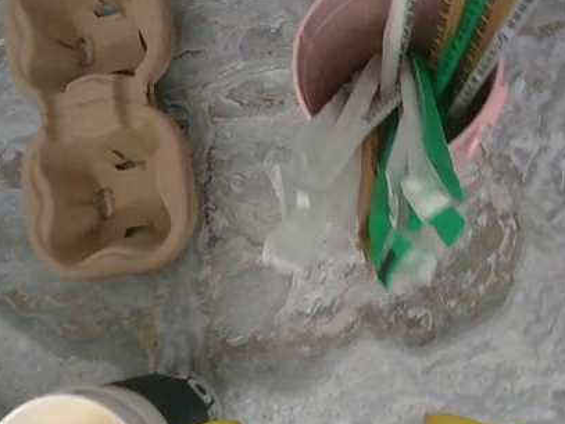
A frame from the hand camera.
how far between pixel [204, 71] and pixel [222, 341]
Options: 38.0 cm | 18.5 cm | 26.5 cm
18.5 cm
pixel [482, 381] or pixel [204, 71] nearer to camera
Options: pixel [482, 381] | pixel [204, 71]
pixel [482, 381]
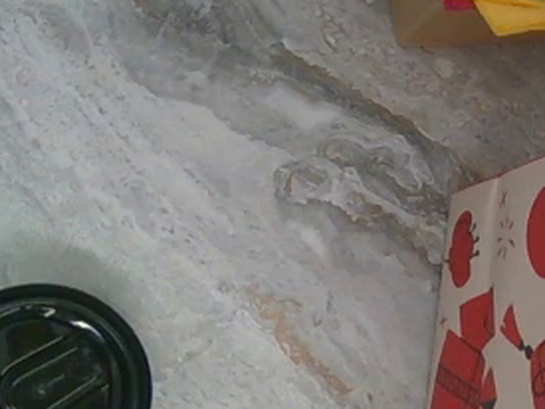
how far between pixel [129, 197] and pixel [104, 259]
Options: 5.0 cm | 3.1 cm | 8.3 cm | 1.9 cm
3.1 cm
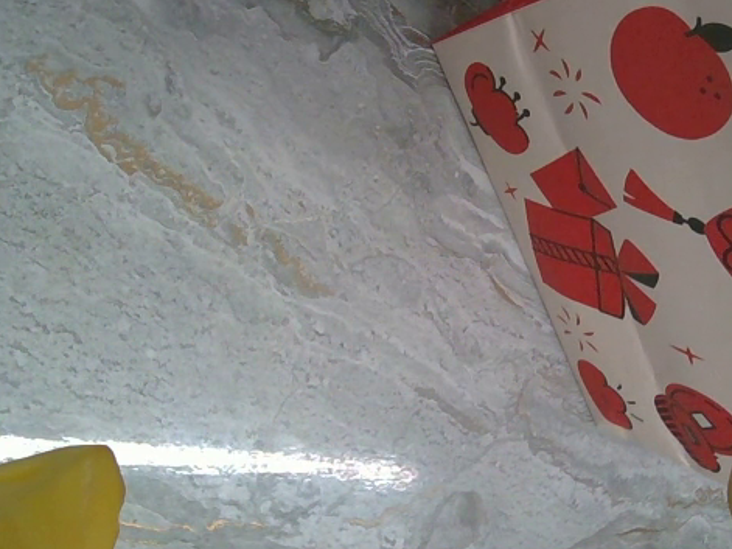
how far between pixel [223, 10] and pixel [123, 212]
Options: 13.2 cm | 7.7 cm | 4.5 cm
7.7 cm
